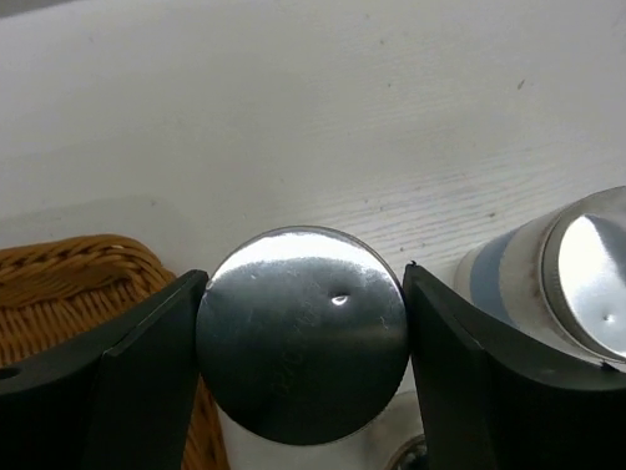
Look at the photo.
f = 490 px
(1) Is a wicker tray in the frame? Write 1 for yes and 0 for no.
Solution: 1
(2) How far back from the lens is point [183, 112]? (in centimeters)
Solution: Looks like 33 cm.
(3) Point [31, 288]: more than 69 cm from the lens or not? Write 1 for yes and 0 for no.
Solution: 0
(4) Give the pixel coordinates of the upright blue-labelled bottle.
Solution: [570, 274]
